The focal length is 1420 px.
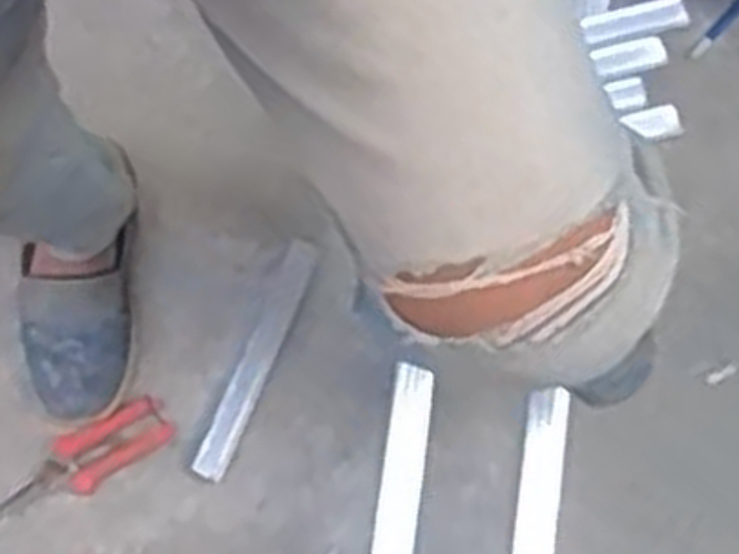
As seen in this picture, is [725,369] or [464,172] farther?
[725,369]

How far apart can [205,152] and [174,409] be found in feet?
0.802

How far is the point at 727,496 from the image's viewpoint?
51.41 inches

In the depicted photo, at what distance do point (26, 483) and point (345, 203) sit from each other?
77.3cm

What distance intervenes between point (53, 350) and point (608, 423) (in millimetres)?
508

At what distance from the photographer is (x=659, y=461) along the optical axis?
1.314 metres

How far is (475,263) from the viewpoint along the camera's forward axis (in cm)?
50.0

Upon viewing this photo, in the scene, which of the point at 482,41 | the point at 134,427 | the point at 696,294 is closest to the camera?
the point at 482,41

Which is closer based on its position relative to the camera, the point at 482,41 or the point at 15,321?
the point at 482,41

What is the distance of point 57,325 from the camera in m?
1.239

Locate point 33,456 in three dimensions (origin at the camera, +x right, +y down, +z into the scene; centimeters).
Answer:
(-29.1, 15.6, 122.4)

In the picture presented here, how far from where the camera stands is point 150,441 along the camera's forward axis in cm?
122.6

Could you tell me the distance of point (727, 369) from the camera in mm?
1348

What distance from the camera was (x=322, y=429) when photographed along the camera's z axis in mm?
1248

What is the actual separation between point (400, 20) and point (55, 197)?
1.891ft

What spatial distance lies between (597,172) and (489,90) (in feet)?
0.161

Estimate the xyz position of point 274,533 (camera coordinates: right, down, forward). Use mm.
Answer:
(-81, 218, 1215)

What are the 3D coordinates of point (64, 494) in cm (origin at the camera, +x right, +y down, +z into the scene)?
(-26.0, 18.6, 120.8)

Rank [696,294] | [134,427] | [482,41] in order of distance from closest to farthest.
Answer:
[482,41] < [134,427] < [696,294]

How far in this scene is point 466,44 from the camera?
1.585ft

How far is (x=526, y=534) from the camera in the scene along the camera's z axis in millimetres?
1151

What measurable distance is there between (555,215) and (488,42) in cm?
6.5

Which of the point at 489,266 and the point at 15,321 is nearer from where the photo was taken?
the point at 489,266
